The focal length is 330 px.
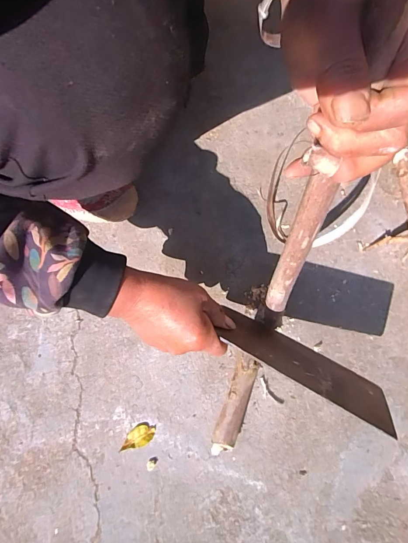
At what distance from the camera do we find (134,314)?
31.4 cm

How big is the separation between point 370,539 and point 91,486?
0.331 meters

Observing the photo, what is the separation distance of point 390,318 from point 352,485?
21.1 centimetres

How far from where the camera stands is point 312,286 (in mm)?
470

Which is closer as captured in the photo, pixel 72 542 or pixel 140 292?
pixel 140 292

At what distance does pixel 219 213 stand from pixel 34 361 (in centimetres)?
33.0

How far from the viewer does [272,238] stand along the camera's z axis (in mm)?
474

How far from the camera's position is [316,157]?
0.645 feet

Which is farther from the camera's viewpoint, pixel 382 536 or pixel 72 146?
pixel 382 536

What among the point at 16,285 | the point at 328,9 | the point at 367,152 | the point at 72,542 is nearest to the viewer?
the point at 328,9

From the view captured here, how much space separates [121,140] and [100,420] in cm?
38.3

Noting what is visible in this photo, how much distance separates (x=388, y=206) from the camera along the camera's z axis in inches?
19.60

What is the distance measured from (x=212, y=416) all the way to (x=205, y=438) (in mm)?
28

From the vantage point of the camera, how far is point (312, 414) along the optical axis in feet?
1.428

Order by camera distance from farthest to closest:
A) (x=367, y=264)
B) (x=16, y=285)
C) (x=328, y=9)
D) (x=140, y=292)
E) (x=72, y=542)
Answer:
(x=367, y=264) → (x=72, y=542) → (x=140, y=292) → (x=16, y=285) → (x=328, y=9)

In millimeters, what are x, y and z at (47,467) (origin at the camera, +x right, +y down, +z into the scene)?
(-194, 241, 401)

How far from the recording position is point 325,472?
0.423 metres

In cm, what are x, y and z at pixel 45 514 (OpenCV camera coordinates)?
(-19.1, 29.0, 39.2)

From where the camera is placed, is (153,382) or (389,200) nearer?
(153,382)

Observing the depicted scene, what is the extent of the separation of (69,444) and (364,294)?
43.5 cm

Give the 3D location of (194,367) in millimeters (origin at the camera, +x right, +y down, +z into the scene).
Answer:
(-14, 124, 436)

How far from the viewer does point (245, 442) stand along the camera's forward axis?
423mm

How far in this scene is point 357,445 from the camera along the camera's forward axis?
16.95 inches
